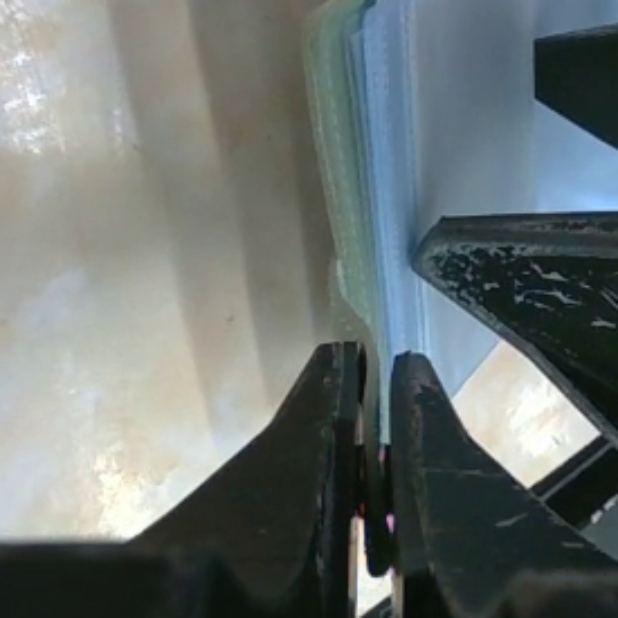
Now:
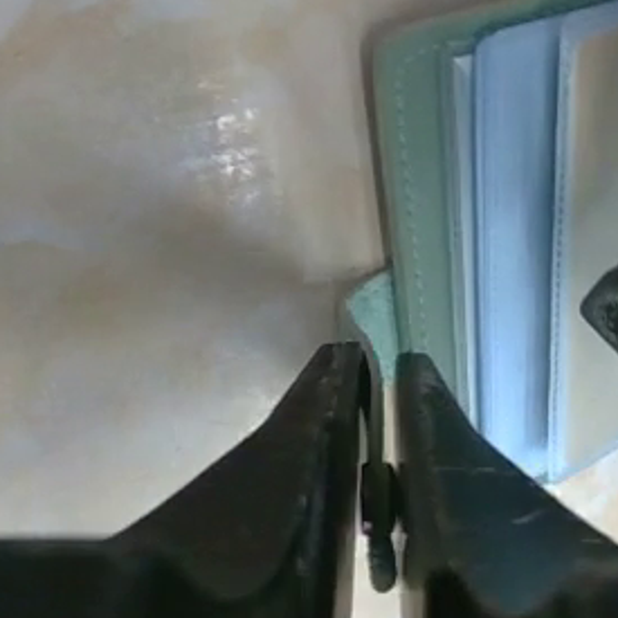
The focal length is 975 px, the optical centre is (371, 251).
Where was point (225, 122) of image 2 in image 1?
[12, 106]
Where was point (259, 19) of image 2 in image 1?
[35, 12]
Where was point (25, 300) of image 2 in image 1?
out of view
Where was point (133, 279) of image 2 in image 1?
out of view
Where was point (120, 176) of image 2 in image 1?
out of view
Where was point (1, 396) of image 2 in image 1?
out of view
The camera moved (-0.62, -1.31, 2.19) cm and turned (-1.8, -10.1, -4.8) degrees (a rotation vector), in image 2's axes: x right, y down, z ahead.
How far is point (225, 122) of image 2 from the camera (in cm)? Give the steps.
Match in image 1: (12, 106)
Lens distortion: small
With the camera's turn undone = (12, 106) rotated by (1.8, 10.1, 4.8) degrees = (209, 61)
Disparity in y = 61 - 122 = -61 px
Pixels from centre = 61 - 251 = -190 px
Depth = (focal length * move down - pixels from centre * move ahead) / disparity = (975 * (-1.31) - (-190) * 2.19) / (-61) = (-1277.25 - (-416.1)) / (-61) = -861.15 / (-61) = 14.1 cm
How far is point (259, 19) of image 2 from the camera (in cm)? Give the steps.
Match in image 1: (35, 12)
Lens distortion: small
With the camera's turn undone = (35, 12) rotated by (1.8, 10.1, 4.8) degrees = (237, -30)
Disparity in y = -30 - 19 = -49 px
Pixels from centre = -30 - 251 = -281 px
Depth = (focal length * move down - pixels from centre * move ahead) / disparity = (975 * (-1.31) - (-281) * 2.19) / (-49) = (-1277.25 - (-615.39)) / (-49) = -661.86 / (-49) = 13.5 cm
